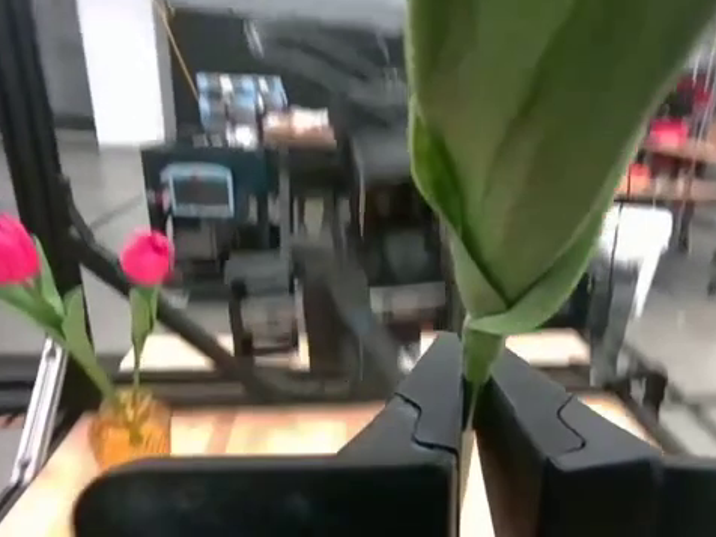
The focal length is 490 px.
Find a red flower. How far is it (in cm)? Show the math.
Location: (145, 256)
Edge pixels: (146, 232), (146, 285)
Apparent size = 285 − 232 = 53 px
Real size ≈ 3.9 cm
Depth = focal length × real size / apparent size = 490 × 3.9 / 53 = 36.1 cm
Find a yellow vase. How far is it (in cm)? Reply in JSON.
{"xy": [128, 426], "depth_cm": 47.7}
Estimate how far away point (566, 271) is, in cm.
7.5
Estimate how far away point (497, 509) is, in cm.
8.0
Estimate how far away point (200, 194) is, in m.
2.456
